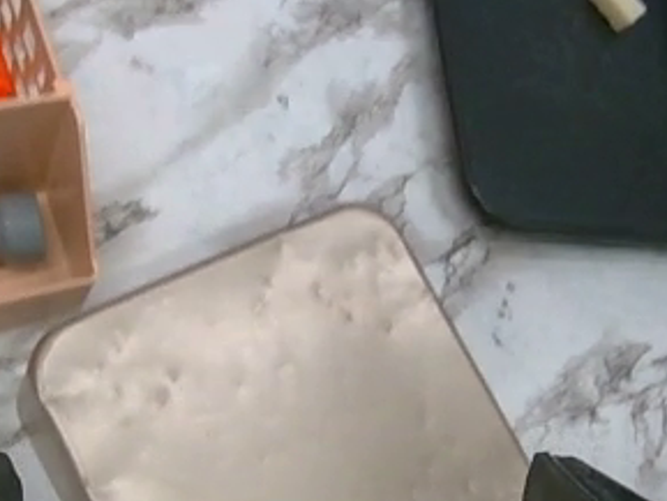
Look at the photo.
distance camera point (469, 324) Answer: around 50.7 cm
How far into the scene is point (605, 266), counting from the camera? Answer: around 56.3 cm
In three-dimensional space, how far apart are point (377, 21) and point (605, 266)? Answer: around 20.3 cm
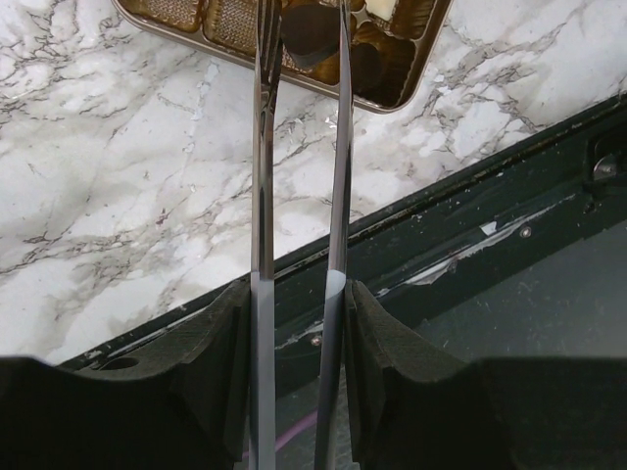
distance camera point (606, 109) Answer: around 36.4 cm
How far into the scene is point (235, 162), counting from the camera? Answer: around 29.3 cm
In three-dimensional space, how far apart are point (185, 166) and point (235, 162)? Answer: around 3.7 cm
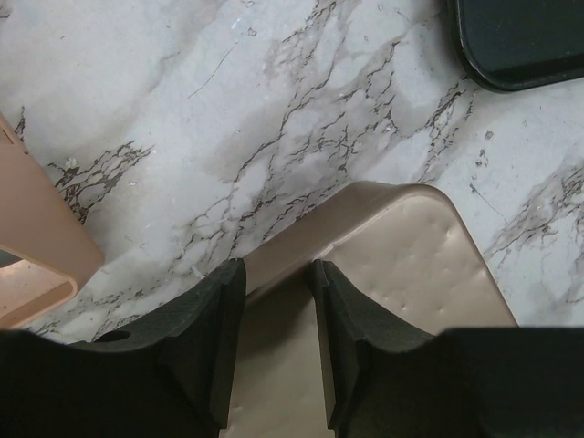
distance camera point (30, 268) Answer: around 17.7 cm
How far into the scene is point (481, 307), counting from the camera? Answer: around 17.1 cm
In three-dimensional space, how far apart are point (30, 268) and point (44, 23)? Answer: around 11.7 cm
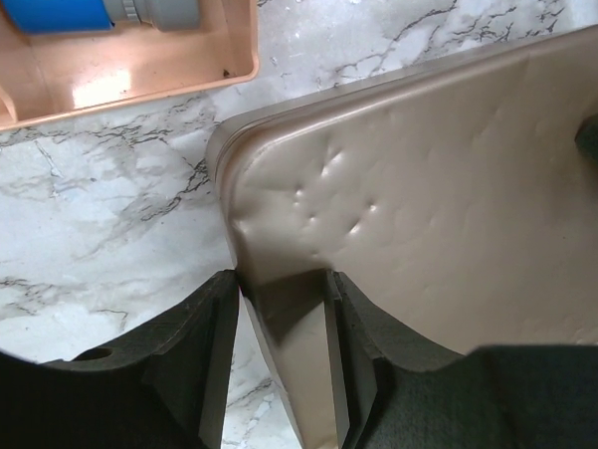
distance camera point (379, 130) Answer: around 13.6 cm
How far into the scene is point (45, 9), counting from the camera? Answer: around 13.3 cm
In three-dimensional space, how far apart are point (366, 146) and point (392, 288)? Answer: around 6.1 cm
